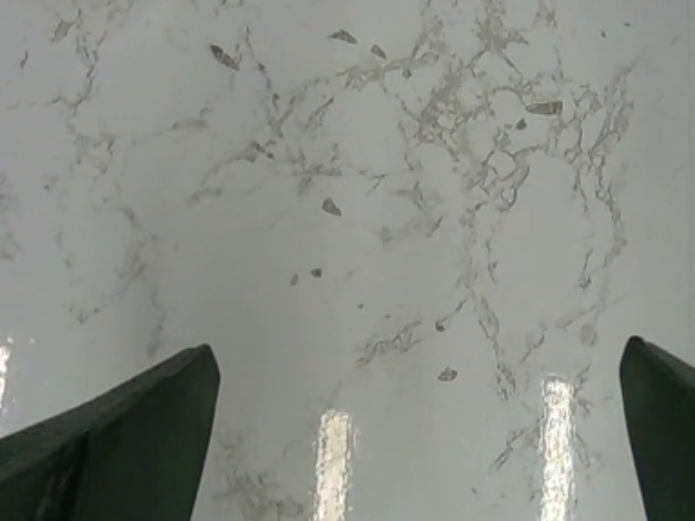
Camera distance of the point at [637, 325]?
408 millimetres

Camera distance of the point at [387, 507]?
344 millimetres

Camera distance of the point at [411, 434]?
354 millimetres

